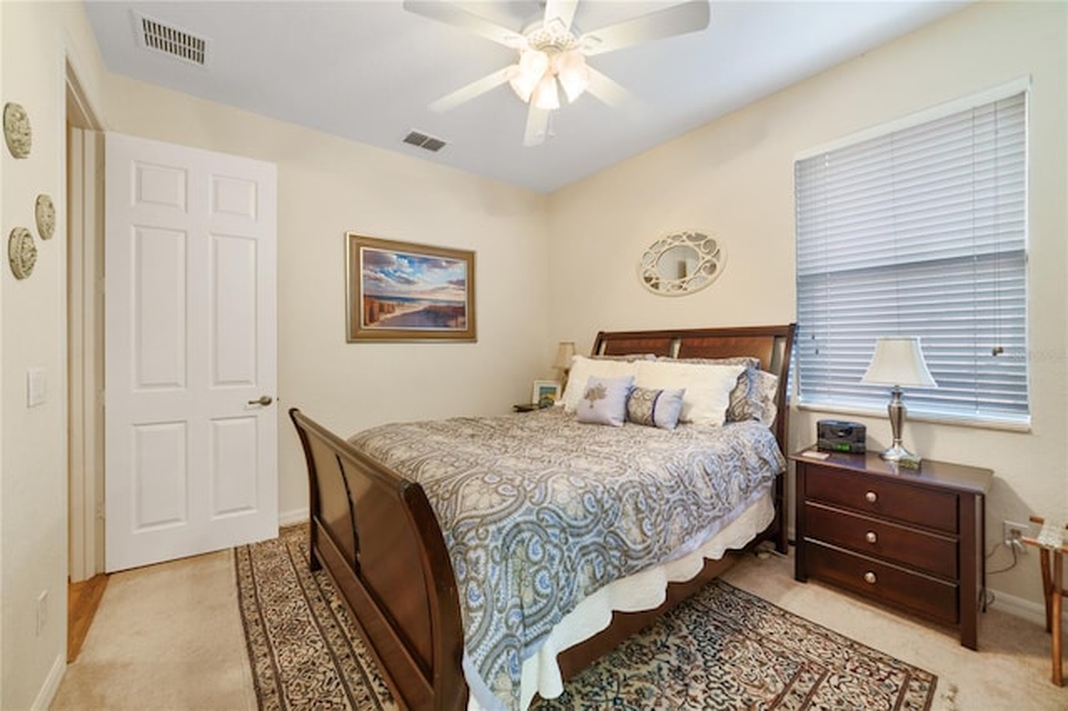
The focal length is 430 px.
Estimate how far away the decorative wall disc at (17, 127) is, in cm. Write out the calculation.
Endpoints: (17, 103), (17, 159)
Actual span ≈ 17.8 cm
Apparent span = 159 − 103 = 56 px
Distance = focal length × actual span / apparent span = 430 × 17.8 / 56 = 136.7 cm
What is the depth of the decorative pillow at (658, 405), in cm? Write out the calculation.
Endpoints: (626, 408), (682, 408)
Actual span ≈ 33.3 cm
Apparent span = 682 − 626 = 56 px
Distance = focal length × actual span / apparent span = 430 × 33.3 / 56 = 255.7 cm
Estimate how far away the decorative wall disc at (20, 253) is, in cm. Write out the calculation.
Endpoints: (22, 227), (22, 280)
Actual span ≈ 17.1 cm
Apparent span = 280 − 227 = 53 px
Distance = focal length × actual span / apparent span = 430 × 17.1 / 53 = 138.7 cm
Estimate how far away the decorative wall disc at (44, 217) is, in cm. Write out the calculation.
Endpoints: (44, 194), (47, 240)
Actual span ≈ 16.8 cm
Apparent span = √((47 − 44)² + (240 − 194)²) = 46 px
Distance = focal length × actual span / apparent span = 430 × 16.8 / 46 = 157.0 cm
